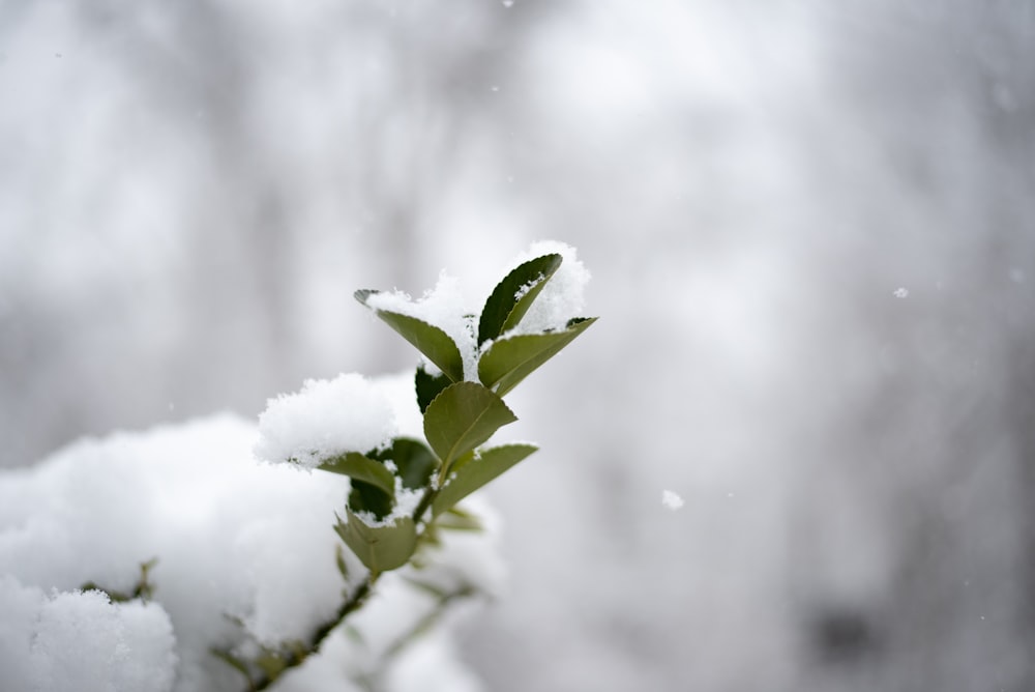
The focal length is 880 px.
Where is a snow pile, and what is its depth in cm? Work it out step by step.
Pixel: (325, 422)
Edges: (259, 437), (391, 406)
Apparent size = √((391 − 259)² + (437 − 406)²) = 136 px
Physical size ≈ 4.1 cm
Distance from the camera = focal length × physical size ÷ apparent size = 880 × 4.1 ÷ 136 = 26.5 cm
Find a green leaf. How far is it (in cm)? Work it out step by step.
Pixel: (524, 354)
Edges: (478, 378), (594, 317)
Apparent size = √((594 − 478)² + (378 − 317)²) = 131 px
Physical size ≈ 3.5 cm
Distance from the camera = focal length × physical size ÷ apparent size = 880 × 3.5 ÷ 131 = 23.5 cm
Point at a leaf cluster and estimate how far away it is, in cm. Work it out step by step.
Pixel: (449, 417)
Edges: (359, 557), (555, 253)
Apparent size = √((555 − 359)² + (557 − 253)²) = 362 px
Physical size ≈ 10.4 cm
Distance from the camera = focal length × physical size ÷ apparent size = 880 × 10.4 ÷ 362 = 25.3 cm
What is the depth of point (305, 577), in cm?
31.2
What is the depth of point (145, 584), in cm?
31.7
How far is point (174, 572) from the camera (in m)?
0.330
